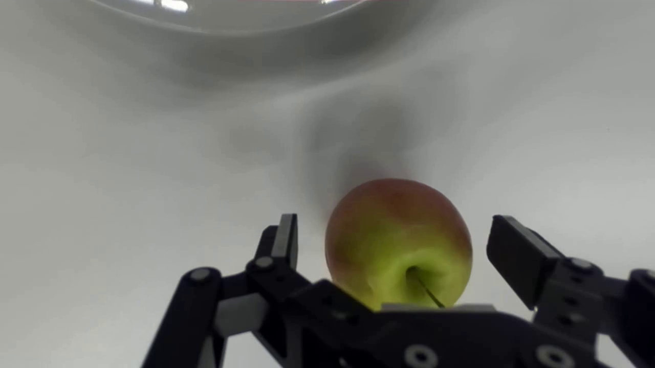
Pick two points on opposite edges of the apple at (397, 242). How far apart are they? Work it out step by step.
Real size ≈ 6.2 cm
Opposite edges: (325, 245), (470, 241)
Size in the image = √((470 - 325)² + (245 - 241)²) = 145 px
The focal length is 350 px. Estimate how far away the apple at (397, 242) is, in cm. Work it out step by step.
Distance = focal length × real size / size in the image = 350 × 6.2 / 145 = 15.0 cm
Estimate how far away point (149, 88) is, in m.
0.163
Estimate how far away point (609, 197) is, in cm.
21.8
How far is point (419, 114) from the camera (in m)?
0.185
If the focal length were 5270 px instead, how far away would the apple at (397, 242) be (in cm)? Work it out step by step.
Distance = focal length × real size / size in the image = 5270 × 6.2 / 145 = 225.3 cm
